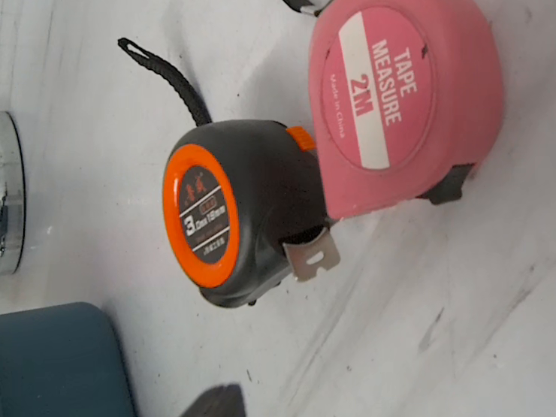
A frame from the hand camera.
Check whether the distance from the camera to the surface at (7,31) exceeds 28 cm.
Yes

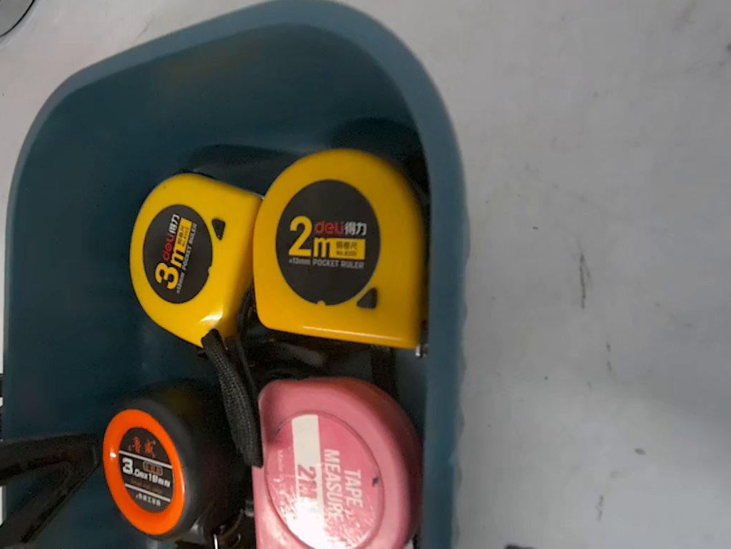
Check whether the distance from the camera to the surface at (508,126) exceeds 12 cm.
Yes

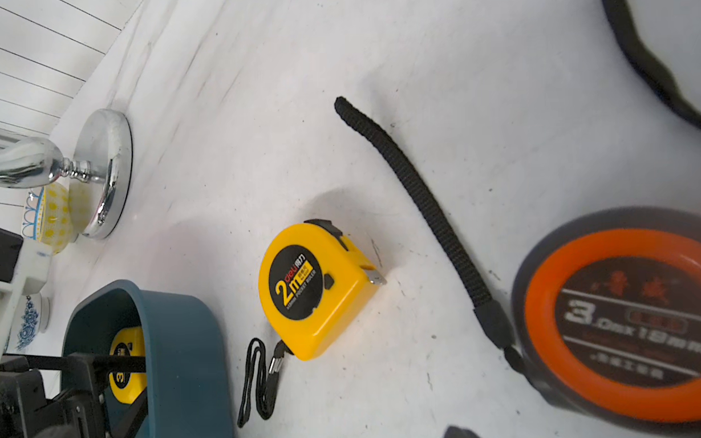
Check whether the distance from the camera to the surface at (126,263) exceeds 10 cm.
Yes

